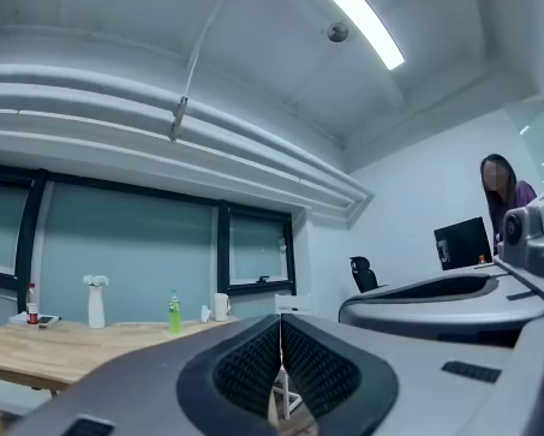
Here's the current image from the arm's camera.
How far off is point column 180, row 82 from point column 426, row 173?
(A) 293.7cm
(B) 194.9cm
(A)
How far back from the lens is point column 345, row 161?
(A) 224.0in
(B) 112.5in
(B)
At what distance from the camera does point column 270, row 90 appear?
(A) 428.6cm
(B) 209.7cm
(B)
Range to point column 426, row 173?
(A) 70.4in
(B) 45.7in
(A)
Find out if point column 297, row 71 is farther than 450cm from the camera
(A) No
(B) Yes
(A)
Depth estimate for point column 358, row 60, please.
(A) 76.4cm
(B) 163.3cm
(B)
